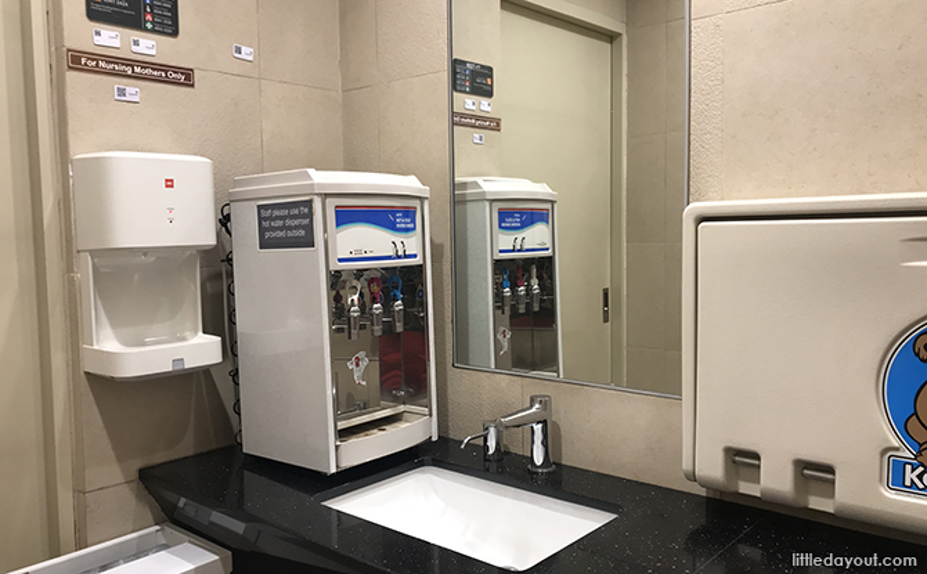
Assess if the 'for nursing mothers only' sign @ (130, 68) is at a larger distance from the camera than pixel (327, 155).

no

What is the distance between the camera and the dispenser control panel @ (374, 233)? Reply in plain English.

The dispenser control panel @ (374, 233) sits about 224 centimeters away.

Are the camera and pixel (457, 436) separated by more than 300 centimeters?

no

Given 150 centimeters, is pixel (345, 209) nearer the camera than that?

no

What distance separates pixel (610, 121) from the camera? Reply in plain English.

Its depth is about 216 centimeters.

